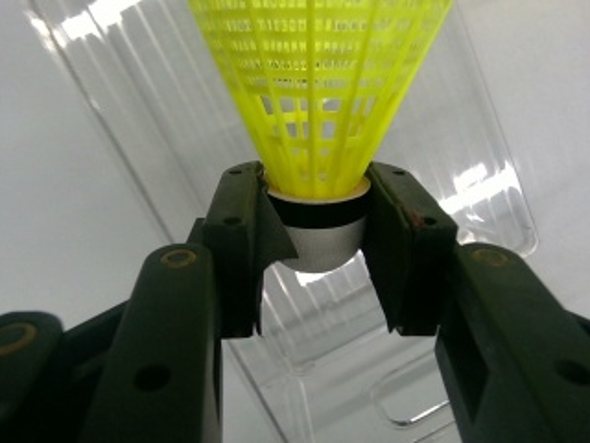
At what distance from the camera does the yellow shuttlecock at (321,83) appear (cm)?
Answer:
7.2 cm
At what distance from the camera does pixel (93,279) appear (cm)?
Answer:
19.0 cm
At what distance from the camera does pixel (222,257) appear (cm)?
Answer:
7.8 cm
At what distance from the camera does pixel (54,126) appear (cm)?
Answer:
17.5 cm
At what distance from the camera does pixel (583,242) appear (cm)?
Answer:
22.6 cm
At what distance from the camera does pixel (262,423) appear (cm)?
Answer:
21.7 cm
